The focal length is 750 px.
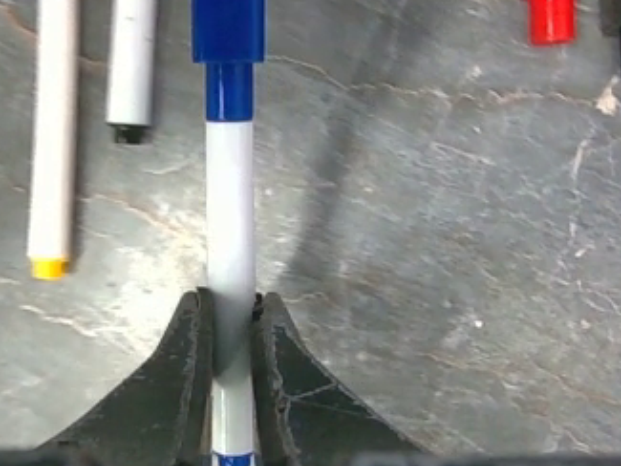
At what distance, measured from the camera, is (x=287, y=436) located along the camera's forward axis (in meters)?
0.080

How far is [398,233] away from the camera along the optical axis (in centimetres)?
17.8

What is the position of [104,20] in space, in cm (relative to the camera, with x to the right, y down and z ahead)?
(-5.2, -5.4, 18.5)

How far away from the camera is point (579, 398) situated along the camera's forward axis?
0.571 feet

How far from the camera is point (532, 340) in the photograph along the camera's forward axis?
175 millimetres

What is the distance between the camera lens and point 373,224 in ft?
0.585

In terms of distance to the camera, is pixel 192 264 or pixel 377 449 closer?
pixel 377 449

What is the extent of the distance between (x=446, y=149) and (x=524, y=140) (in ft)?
0.056

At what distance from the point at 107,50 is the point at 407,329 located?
0.101 metres

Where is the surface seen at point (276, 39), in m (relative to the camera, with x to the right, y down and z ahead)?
(-0.008, -0.046, 0.178)

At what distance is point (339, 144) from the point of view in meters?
0.178

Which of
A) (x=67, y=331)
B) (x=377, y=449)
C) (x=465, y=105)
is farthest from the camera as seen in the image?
(x=67, y=331)

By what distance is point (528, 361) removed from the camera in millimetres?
175

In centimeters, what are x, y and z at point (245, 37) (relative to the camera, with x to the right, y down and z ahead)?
(-1.1, -3.4, 12.9)

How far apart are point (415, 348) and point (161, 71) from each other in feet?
0.300

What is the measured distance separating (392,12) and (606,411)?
0.103 meters

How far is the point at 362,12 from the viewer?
0.573ft

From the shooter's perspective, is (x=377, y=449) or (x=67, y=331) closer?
(x=377, y=449)

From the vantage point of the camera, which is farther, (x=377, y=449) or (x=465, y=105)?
(x=465, y=105)

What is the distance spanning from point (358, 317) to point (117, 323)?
0.062 m

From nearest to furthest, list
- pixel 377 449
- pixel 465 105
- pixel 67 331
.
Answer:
pixel 377 449 < pixel 465 105 < pixel 67 331

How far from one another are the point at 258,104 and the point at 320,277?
0.146ft

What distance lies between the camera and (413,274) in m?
0.178
